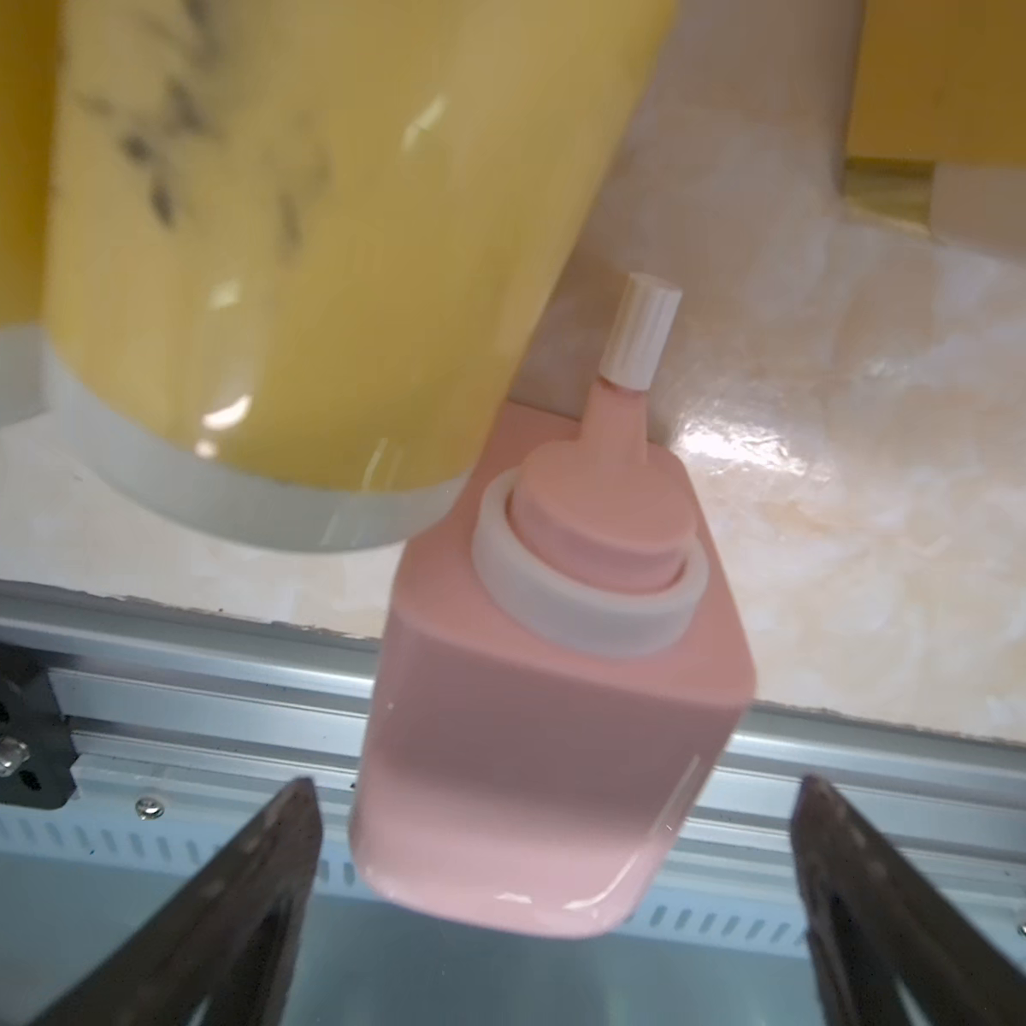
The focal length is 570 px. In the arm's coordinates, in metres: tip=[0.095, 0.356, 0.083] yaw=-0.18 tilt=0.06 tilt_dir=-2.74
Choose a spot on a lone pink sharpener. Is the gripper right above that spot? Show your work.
Lone pink sharpener: pixel (545, 710)
Going straight down, the gripper lands at: (560, 819)
Gap right in the picture ~ -0.002 m
Gap up in the picture ~ 0.029 m
Picture right, in the arm's axes = (cos(yaw), sin(yaw)) = (cos(-0.18), sin(-0.18)) = (0.984, -0.179)
Picture up, in the arm's axes = (-sin(yaw), cos(yaw)) = (0.179, 0.984)
Move = gap right * picture right + gap up * picture up = -0.002 * (0.984, -0.179) + 0.029 * (0.179, 0.984) = (0.003, 0.029) m
New position = tip + move = (0.095, 0.356) + (0.003, 0.029) = (0.098, 0.385) m
Distance to move = sqrt(0.003**2 + 0.029**2) = 0.029 m
Lined up (within 0.02 m)? 0.029 >= 0.02, so no
